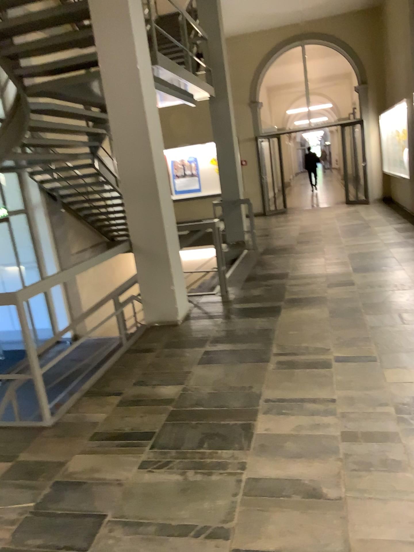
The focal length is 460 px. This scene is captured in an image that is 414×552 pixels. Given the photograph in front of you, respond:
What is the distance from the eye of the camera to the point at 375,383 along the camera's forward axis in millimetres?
2910

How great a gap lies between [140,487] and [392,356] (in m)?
2.00

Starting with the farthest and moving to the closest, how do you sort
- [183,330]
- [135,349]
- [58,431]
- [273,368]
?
1. [183,330]
2. [135,349]
3. [273,368]
4. [58,431]

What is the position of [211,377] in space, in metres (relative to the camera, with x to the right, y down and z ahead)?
(0.03, 0.75, 3.33)

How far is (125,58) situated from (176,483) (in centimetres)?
362

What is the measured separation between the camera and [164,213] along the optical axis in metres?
4.48

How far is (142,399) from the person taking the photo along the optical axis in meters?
3.15

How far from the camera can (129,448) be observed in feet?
8.46

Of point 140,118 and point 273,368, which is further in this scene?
point 140,118

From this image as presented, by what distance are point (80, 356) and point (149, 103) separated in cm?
240

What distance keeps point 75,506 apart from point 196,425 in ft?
2.67

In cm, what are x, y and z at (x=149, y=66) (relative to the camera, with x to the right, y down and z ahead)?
(-57, -200, 441)

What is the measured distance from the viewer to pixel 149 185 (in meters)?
4.34

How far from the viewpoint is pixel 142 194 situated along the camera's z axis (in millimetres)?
4352

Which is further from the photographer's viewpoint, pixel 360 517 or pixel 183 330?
pixel 183 330

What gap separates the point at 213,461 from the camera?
2357mm

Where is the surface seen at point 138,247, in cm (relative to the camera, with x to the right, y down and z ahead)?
(-69, -26, 453)

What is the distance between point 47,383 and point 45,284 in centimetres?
71

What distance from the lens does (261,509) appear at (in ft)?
6.54

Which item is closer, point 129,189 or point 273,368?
point 273,368

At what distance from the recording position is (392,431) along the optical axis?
2.41m

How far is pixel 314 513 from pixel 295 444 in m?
0.49

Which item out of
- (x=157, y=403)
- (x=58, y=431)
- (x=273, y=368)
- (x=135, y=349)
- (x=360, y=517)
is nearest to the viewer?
(x=360, y=517)
